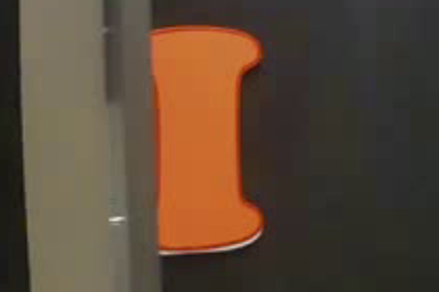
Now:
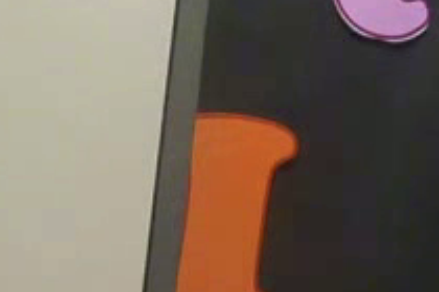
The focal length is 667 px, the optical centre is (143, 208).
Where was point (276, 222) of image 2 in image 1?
[251, 129]
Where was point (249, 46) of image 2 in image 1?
out of view
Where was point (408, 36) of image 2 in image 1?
out of view
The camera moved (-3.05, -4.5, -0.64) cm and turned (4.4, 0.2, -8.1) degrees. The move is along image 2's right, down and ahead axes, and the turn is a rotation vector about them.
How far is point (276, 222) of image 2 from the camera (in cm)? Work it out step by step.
In image 1: (251, 129)
Lens distortion: too large to triangulate
Depth ≈ 83.6 cm
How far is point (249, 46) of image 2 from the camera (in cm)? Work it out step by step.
In image 1: out of view, so can't triangulate
Depth ≈ 83.0 cm
